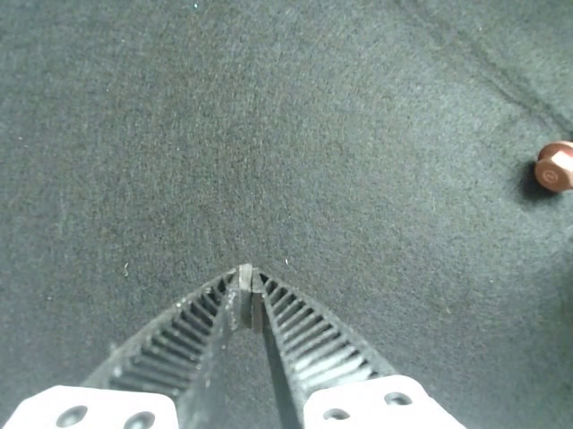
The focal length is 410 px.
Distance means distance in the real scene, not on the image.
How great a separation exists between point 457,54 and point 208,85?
0.102 m

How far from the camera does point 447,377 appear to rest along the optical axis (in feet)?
0.451

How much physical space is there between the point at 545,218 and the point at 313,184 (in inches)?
3.40

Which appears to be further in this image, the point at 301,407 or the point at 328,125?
the point at 328,125

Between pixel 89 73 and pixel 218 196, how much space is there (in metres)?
0.073

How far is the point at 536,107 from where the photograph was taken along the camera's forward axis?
0.162m

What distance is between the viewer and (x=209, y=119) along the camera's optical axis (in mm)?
159

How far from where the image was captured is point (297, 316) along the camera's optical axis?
9.9cm

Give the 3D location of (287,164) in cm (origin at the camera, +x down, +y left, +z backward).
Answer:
(-1.7, -0.4, -15.5)

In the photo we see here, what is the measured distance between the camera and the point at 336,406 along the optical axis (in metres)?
0.073

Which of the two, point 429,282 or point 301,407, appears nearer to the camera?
point 301,407

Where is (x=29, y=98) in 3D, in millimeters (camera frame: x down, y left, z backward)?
(-43, 98, -161)

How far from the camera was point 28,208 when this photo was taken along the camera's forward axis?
151 mm

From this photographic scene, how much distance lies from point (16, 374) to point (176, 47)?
13.4cm

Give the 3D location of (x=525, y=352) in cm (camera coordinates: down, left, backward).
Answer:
(4.9, -8.5, -13.9)

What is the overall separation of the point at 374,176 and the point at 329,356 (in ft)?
0.274

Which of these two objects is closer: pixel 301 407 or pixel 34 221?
pixel 301 407

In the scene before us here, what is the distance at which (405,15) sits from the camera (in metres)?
0.171

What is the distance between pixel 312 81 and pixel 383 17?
43mm

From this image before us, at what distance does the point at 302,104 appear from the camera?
0.528 ft

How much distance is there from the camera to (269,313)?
0.334ft
